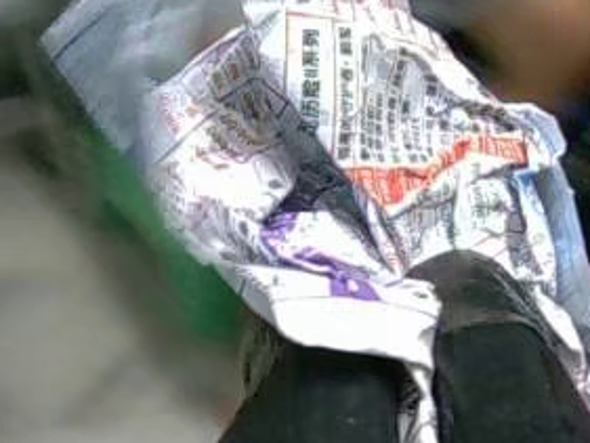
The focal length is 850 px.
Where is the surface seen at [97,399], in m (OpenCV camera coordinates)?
(-0.237, 0.215, 1.027)

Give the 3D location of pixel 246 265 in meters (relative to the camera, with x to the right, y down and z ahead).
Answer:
(-0.005, 0.004, 0.083)

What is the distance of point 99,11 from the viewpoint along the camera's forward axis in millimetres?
112

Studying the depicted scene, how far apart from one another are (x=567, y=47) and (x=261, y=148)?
87.8 cm

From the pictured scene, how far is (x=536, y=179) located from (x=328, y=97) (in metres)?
0.031

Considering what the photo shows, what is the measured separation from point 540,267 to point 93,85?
6.0 centimetres

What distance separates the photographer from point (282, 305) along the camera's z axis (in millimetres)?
71

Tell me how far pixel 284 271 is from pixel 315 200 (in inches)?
0.79

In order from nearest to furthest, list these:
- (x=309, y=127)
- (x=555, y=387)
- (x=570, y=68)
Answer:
(x=555, y=387), (x=309, y=127), (x=570, y=68)

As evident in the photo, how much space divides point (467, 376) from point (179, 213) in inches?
1.55

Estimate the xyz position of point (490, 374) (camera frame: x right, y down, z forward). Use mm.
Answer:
(15, 12, 66)

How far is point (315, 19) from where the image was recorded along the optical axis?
107 millimetres

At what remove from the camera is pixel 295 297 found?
2.87 inches

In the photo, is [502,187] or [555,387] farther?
[502,187]

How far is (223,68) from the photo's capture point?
10.3cm

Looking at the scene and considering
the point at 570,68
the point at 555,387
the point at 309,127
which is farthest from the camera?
the point at 570,68

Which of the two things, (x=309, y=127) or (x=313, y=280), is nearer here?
(x=313, y=280)

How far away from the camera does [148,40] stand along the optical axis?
10.9cm

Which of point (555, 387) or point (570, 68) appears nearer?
point (555, 387)

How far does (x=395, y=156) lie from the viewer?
0.332ft

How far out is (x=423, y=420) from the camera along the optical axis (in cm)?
6.5

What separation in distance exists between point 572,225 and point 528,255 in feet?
0.039

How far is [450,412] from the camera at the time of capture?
0.211 feet
